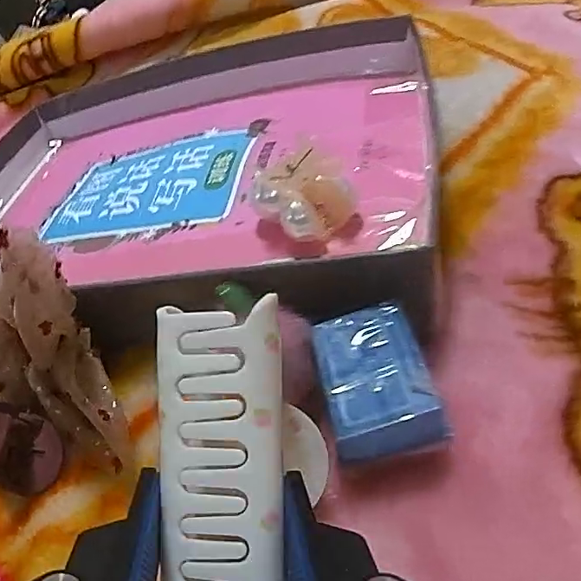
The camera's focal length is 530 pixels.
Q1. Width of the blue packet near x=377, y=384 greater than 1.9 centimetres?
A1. yes

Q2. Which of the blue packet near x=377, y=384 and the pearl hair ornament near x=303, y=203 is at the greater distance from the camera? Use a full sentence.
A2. Of the blue packet near x=377, y=384 and the pearl hair ornament near x=303, y=203, the more distant from the viewpoint is the pearl hair ornament.

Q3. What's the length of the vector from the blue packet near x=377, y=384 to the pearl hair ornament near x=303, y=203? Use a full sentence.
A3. The distance of the blue packet near x=377, y=384 from the pearl hair ornament near x=303, y=203 is about 3.7 inches.

